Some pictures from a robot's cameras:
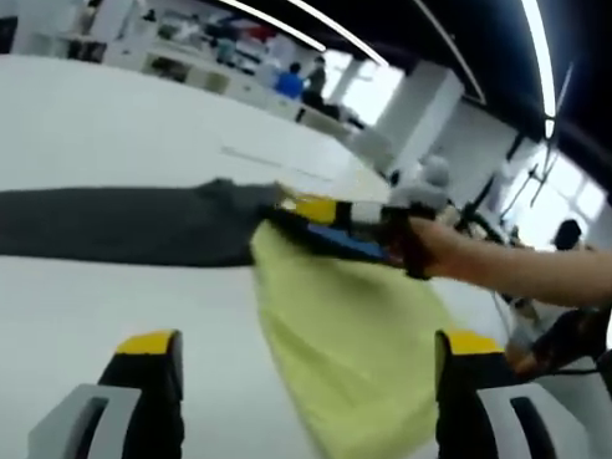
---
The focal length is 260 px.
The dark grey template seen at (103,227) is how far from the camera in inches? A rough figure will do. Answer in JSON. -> {"answer_in": 8}
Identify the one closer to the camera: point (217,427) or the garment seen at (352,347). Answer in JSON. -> {"answer": "point (217,427)"}
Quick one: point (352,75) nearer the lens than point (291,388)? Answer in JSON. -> {"answer": false}
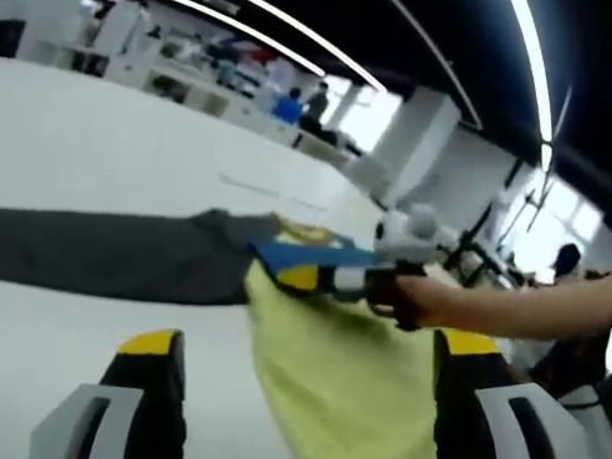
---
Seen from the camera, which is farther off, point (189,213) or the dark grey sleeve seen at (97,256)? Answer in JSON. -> {"answer": "point (189,213)"}
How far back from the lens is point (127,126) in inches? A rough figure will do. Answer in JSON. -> {"answer_in": 17}
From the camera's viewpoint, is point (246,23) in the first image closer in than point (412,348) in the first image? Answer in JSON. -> {"answer": false}
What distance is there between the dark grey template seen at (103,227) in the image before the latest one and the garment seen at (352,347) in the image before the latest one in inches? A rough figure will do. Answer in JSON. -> {"answer_in": 10}
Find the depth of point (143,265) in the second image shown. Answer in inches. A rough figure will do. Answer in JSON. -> {"answer_in": 8}
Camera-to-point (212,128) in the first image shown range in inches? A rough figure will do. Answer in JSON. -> {"answer_in": 22}
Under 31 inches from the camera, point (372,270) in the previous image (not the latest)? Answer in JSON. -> {"answer": true}
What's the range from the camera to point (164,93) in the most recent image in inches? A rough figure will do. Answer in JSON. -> {"answer_in": 144}
